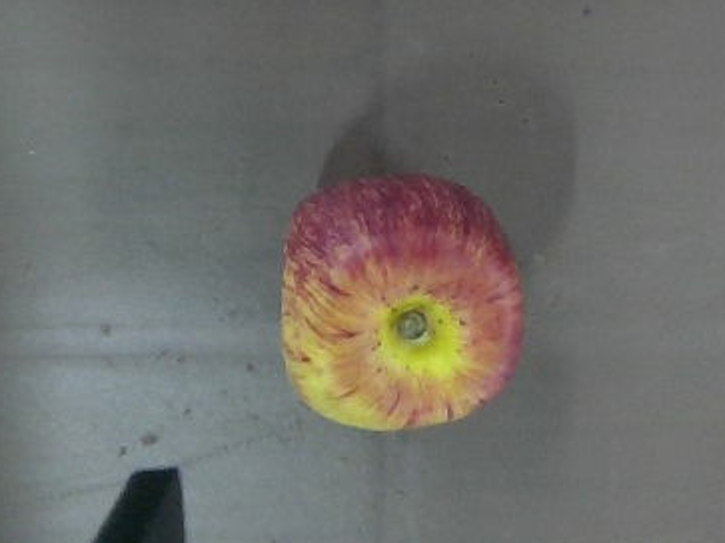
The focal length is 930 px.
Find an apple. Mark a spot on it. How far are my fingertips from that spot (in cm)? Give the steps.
Where the fingertips would meet: at (460, 490), depth ≈ 16.0 cm
Apple: at (402, 304), depth ≈ 23.9 cm
Forward = object depth − fingertip depth = 23.9 − 16.0 = 7.9 cm
Right of the fingertips ≈ -0.9 cm
Down from the fingertips ≈ -2.0 cm
Straight-line distance = √(forward² + right² + down²) = √(7.9² + (-0.9)² + (-2.0)²) = 8.2 cm
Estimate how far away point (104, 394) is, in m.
0.30
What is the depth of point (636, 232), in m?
0.30
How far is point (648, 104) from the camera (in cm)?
28.9
